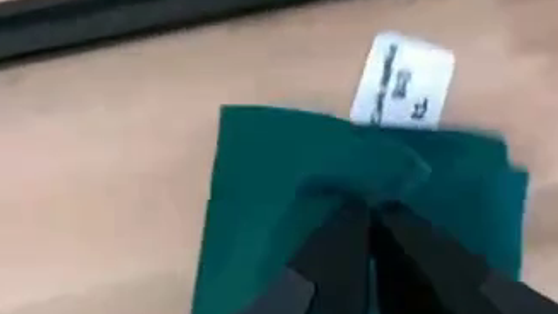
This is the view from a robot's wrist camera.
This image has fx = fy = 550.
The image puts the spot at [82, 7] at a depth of 8.9 inches.
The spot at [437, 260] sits 3.0 inches from the camera.
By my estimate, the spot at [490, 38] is 8.8 inches from the camera.
